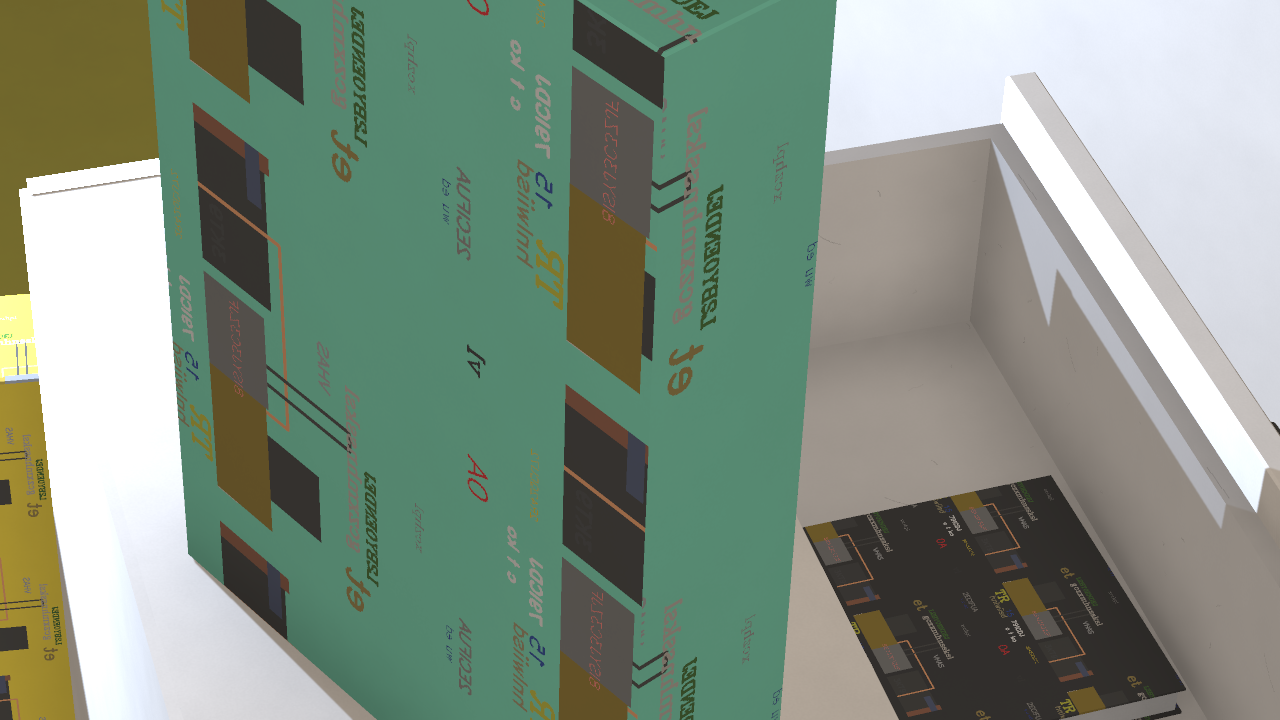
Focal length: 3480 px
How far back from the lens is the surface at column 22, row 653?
1.41 metres, roughly.
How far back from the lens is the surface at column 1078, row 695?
1.21 metres, roughly.
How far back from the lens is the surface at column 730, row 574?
0.91 metres, roughly.
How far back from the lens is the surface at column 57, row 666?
1.42 metres, roughly.
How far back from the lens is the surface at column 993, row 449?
1.33 metres, roughly.
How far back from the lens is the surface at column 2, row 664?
1.42 metres, roughly.
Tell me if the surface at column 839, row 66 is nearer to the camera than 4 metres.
yep
